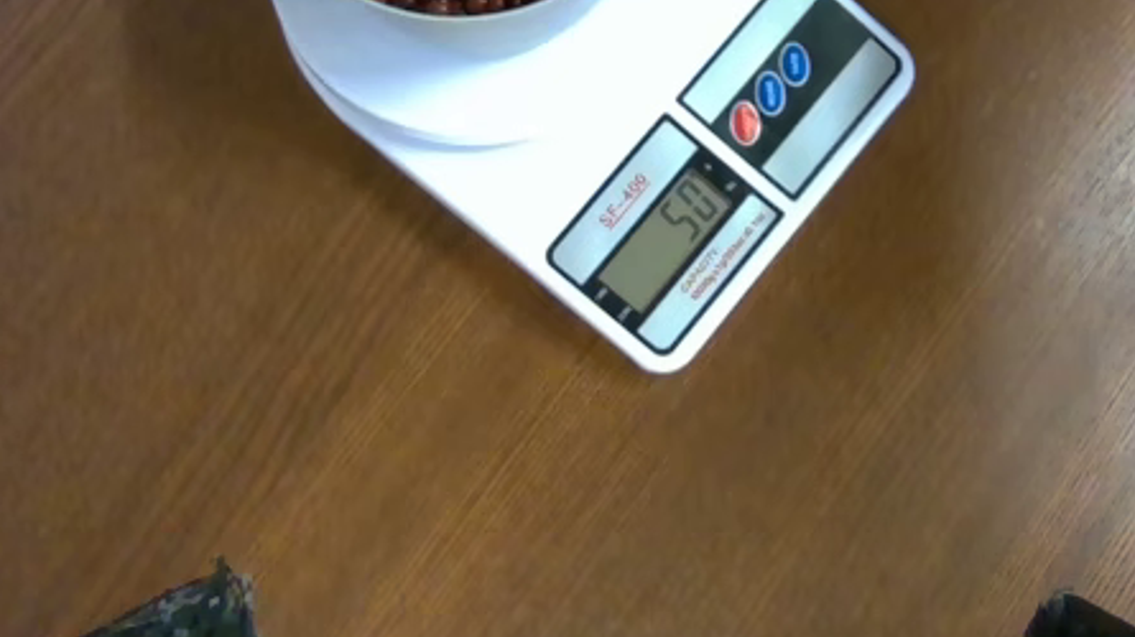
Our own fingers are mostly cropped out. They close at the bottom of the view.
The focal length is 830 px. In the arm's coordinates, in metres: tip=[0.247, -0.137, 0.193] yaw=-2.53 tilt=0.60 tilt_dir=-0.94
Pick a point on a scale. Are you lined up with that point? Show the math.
Scale: at (636, 151)
Going straight down, the gripper lands at: (654, 517)
Error right in the picture ≈ -0.007 m
Error up in the picture ≈ 0.128 m
Picture right, in the arm's axes = (cos(yaw), sin(yaw)) = (cos(-2.53), sin(-2.53)) = (-0.819, -0.574)
Picture up, in the arm's axes = (-sin(yaw), cos(yaw)) = (0.574, -0.819)
Move = error right × picture right + error up × picture up = -0.007 × (-0.819, -0.574) + 0.128 × (0.574, -0.819) = (0.079, -0.101) m
Goal = tip + move = (0.247, -0.137) + (0.079, -0.101) = (0.326, -0.238) m
Length of the move = √(0.079² + (-0.101)²) = 0.128 m
Lined up (within 0.02 m)? 0.128 ≥ 0.02, so no
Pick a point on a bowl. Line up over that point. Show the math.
Bowl: at (501, 34)
Going straight down, the gripper lands at: (654, 517)
Error right in the picture ≈ -0.046 m
Error up in the picture ≈ 0.145 m
Picture right, in the arm's axes = (cos(yaw), sin(yaw)) = (cos(-2.53), sin(-2.53)) = (-0.819, -0.574)
Picture up, in the arm's axes = (-sin(yaw), cos(yaw)) = (0.574, -0.819)
Move = error right × picture right + error up × picture up = -0.046 × (-0.819, -0.574) + 0.145 × (0.574, -0.819) = (0.121, -0.092) m
Goal = tip + move = (0.247, -0.137) + (0.121, -0.092) = (0.368, -0.229) m
Length of the move = √(0.121² + (-0.092)²) = 0.152 m
Lined up to begin with (within 0.02 m)? 0.152 ≥ 0.02, so no
